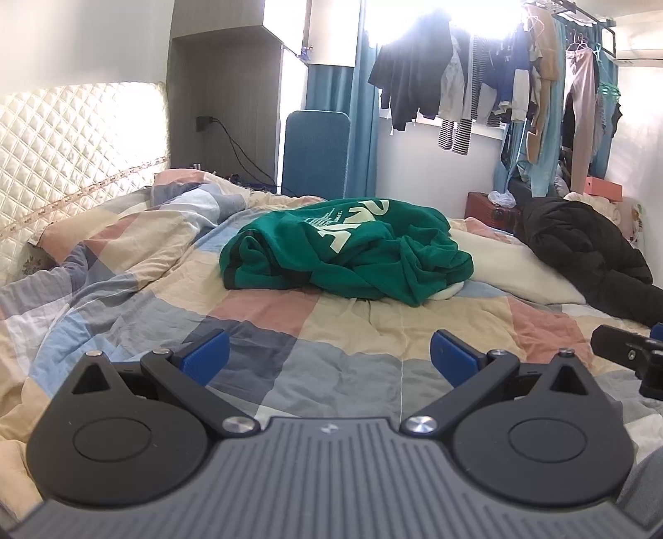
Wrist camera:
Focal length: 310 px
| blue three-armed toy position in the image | no blue three-armed toy in view |
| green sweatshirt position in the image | (352, 253) |
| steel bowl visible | NO |
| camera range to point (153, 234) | 80.6 centimetres |
